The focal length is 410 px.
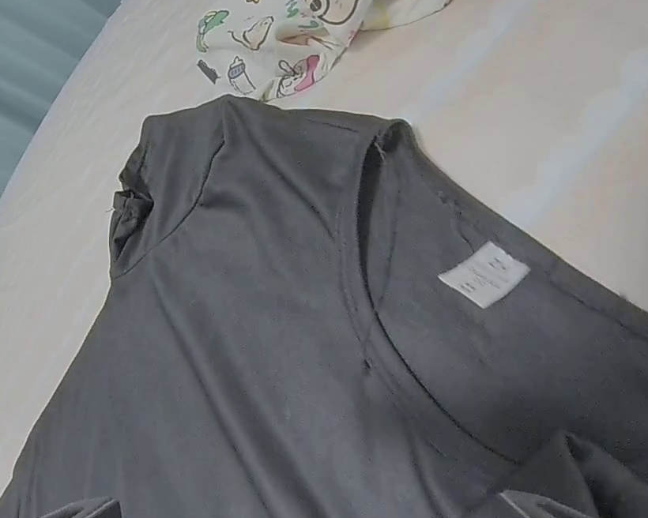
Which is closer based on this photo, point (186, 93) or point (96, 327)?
point (96, 327)

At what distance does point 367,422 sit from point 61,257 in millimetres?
462

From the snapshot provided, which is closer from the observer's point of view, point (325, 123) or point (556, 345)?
point (556, 345)

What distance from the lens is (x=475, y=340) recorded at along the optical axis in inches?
5.79

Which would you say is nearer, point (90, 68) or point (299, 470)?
point (299, 470)

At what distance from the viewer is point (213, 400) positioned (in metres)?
0.21

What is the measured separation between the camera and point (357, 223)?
0.19m

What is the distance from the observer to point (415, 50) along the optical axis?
0.722 feet

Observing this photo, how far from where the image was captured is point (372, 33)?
0.25m

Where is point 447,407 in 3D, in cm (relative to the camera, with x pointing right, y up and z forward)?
(4.6, -5.4, 14.3)

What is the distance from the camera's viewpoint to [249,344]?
0.21m

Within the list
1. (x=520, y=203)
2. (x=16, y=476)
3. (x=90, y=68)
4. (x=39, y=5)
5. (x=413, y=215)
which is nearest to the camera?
(x=520, y=203)

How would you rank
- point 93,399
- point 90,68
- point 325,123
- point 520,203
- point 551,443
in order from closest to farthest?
point 551,443 → point 520,203 → point 325,123 → point 93,399 → point 90,68

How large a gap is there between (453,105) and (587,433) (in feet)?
0.50

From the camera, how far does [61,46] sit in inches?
45.93

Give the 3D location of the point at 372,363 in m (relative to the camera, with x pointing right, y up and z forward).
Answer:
(0.021, -0.043, 0.166)

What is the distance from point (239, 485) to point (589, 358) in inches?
6.51

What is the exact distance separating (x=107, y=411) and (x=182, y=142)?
22.5 cm

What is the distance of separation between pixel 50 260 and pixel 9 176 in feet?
4.12

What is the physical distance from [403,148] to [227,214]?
0.401ft

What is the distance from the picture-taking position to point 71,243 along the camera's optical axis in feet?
1.47

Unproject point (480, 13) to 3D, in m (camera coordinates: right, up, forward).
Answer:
(0.086, 0.135, 0.202)

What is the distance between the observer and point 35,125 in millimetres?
1281
